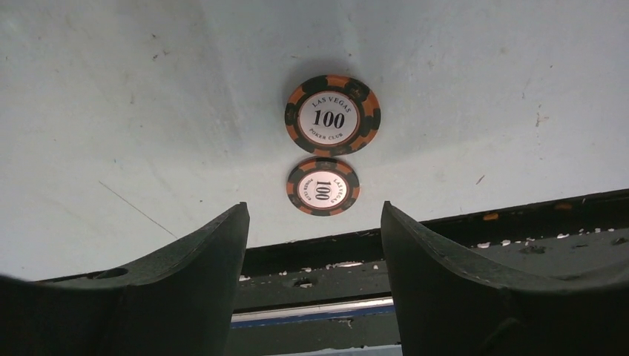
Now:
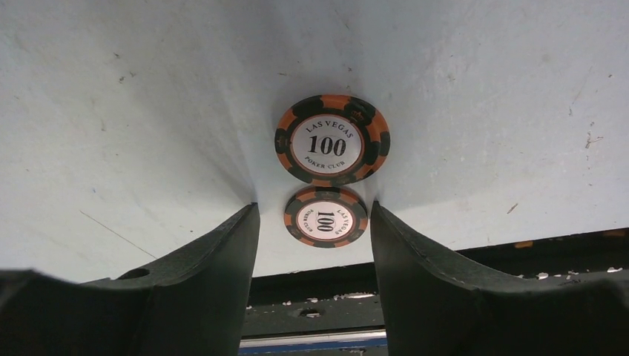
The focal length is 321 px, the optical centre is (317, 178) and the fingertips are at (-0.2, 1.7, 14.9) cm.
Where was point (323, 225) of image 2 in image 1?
[321, 193]
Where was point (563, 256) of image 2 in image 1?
[522, 226]
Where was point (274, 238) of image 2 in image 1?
[276, 207]
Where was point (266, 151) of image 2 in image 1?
[276, 124]
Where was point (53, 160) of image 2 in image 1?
[81, 131]
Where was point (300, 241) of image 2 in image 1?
[299, 209]
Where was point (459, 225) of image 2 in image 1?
[436, 195]
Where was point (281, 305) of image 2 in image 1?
[277, 275]
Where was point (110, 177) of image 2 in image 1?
[132, 148]
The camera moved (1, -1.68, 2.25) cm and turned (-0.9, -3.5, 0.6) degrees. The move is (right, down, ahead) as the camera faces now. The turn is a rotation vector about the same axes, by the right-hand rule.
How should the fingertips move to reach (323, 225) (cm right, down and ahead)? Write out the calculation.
In image 1: (321, 193)
Lens distortion: small
Without the rotation = (321, 193) rotated by (0.9, 3.5, -0.6) degrees = (341, 188)
Parallax in y = 188 - 225 = -37 px
Pixels from centre = 188 - 178 = 10 px
Depth = (focal length * move down - pixels from centre * move ahead) / parallax = (321 * (-1.68) - 10 * 2.25) / (-37) = (-539.28 - 22.5) / (-37) = -561.78 / (-37) = 15.2 cm
Right of the camera = (x - centre x) * depth / focal length = (323 - 317) * 15.2 / 321 = 0.3 cm
Down from the camera = (y - centre y) * depth / focal length = (225 - 178) * 15.2 / 321 = 2.2 cm
From the fingertips = (right, down, depth) - fingertips = (0.3, 2.2, 15.2) - (-0.2, 1.7, 14.9) = (0.5, 0.5, 0.3) cm
Is that point where the fingertips would close? yes
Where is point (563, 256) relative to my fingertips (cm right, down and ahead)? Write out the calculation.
In image 1: (522, 226)
Lens distortion: small
Without the rotation = (522, 226) rotated by (0.9, 3.5, -0.6) degrees = (551, 220)
Parallax in y = 220 - 256 = -36 px
Pixels from centre = 220 - 178 = 42 px
Depth = (focal length * move down - pixels from centre * move ahead) / parallax = (321 * (-1.68) - 42 * 2.25) / (-36) = (-539.28 - 94.5) / (-36) = -633.78 / (-36) = 17.6 cm
Right of the camera ~ 13.7 cm
Down from the camera ~ 4.4 cm
From the fingertips = (right, down, depth) - fingertips = (13.7, 4.4, 17.6) - (-0.2, 1.7, 14.9) = (13.9, 2.7, 2.7) cm
Is that point where the fingertips would close? no
